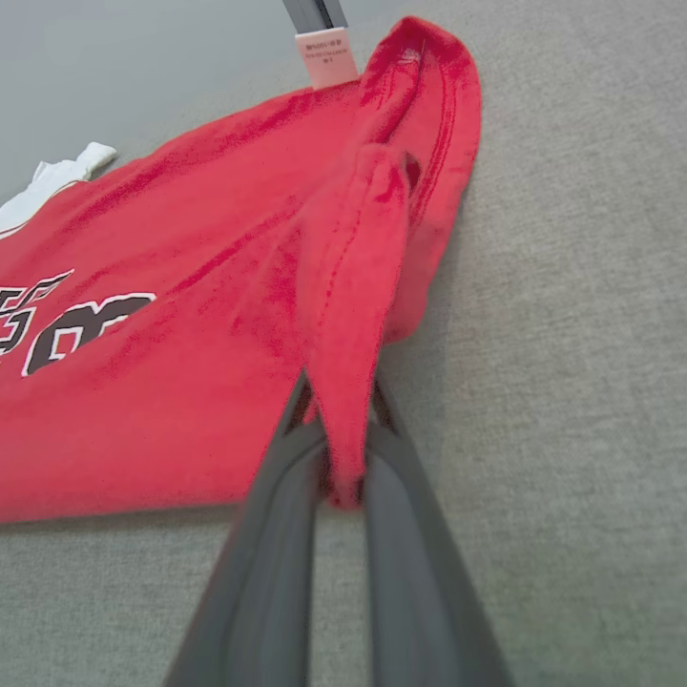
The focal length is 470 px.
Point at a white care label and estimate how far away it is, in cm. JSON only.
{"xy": [325, 53], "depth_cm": 23.0}
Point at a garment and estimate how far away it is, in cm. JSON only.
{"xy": [101, 344], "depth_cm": 19.6}
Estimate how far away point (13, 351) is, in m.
0.228
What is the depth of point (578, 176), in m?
0.160
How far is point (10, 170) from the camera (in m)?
0.782
